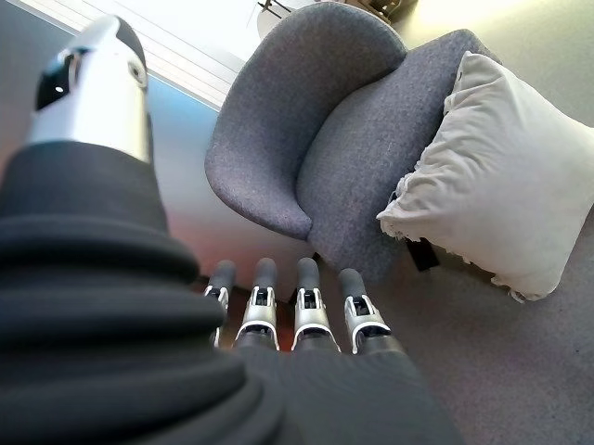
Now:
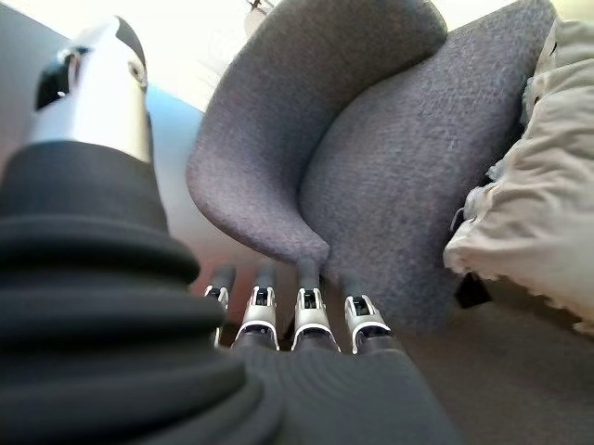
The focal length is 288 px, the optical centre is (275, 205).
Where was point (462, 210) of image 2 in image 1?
[395, 192]
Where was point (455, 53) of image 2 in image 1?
[405, 72]
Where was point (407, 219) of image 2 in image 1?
[358, 198]
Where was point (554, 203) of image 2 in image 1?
[442, 187]
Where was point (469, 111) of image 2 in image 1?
[403, 121]
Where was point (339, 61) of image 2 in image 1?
[326, 72]
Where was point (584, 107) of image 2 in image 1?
[470, 120]
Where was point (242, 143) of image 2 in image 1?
[250, 138]
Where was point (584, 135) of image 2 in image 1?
[467, 141]
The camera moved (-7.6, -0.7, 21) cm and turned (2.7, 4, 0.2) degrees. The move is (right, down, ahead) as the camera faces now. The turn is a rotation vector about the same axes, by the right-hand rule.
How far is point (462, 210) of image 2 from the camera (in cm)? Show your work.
Same point in image 1: (395, 192)
Lens distortion: small
Corrected for the turn = (395, 192) rotated by (-2.7, -4, -0.2) degrees = (372, 205)
Parallax in x = 372 - 462 = -90 px
Pixels from centre = 372 - 275 = 97 px
Depth = (focal length * move right - pixels from centre * move ahead) / parallax = (288 * (-7.6) - 97 * 21) / (-90) = (-2188.8 - 2037) / (-90) = -4225.8 / (-90) = 47.0 cm
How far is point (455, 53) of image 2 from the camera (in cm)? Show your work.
Same point in image 1: (405, 72)
Lens distortion: small
Corrected for the turn = (405, 72) rotated by (-2.7, -4, -0.2) degrees = (379, 91)
Parallax in x = 379 - 455 = -76 px
Pixels from centre = 379 - 275 = 104 px
Depth = (focal length * move right - pixels from centre * move ahead) / parallax = (288 * (-7.6) - 104 * 21) / (-76) = (-2188.8 - 2184) / (-76) = -4372.8 / (-76) = 57.5 cm
